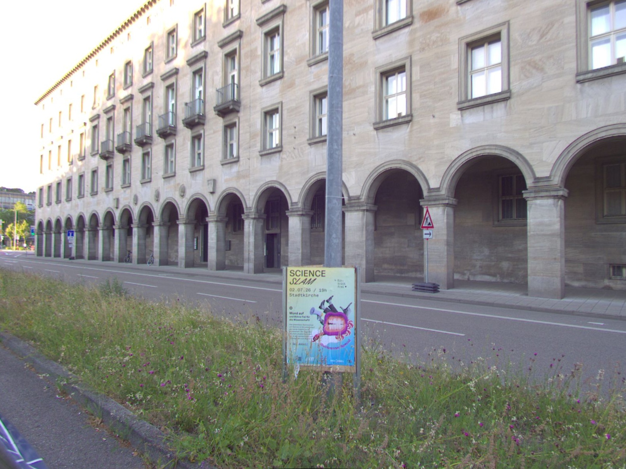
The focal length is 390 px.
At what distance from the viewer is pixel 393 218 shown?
1970cm

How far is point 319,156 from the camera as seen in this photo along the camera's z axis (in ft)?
61.0

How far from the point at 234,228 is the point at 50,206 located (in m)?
31.8

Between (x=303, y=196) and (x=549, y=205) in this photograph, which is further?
(x=303, y=196)

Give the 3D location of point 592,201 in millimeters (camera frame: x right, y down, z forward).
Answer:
(10210, -1188, 14274)

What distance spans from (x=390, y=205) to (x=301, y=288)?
6672 millimetres

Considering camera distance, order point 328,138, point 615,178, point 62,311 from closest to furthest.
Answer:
point 328,138 → point 62,311 → point 615,178

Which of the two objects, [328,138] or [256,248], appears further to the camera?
[256,248]

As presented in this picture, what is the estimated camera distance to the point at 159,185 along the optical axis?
2901 centimetres

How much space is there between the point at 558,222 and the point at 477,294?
332 centimetres

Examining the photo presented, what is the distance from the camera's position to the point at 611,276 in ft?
45.8

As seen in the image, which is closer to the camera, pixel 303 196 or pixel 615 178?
pixel 615 178

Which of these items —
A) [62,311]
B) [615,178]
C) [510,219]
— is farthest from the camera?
[510,219]

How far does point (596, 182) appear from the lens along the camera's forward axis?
46.7ft

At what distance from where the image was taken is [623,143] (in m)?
13.8

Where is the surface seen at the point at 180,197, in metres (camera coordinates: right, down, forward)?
(-9.14, -2.51, 26.96)

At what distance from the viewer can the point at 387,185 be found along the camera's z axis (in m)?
20.0

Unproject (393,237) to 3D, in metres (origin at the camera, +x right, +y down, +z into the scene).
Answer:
(4.06, 0.17, 19.73)

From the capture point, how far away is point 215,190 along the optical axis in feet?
79.6

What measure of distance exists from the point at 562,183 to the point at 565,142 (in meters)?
1.22

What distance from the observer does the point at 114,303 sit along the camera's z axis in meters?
8.72

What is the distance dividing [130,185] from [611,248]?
32045 millimetres

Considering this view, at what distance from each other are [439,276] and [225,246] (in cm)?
1441
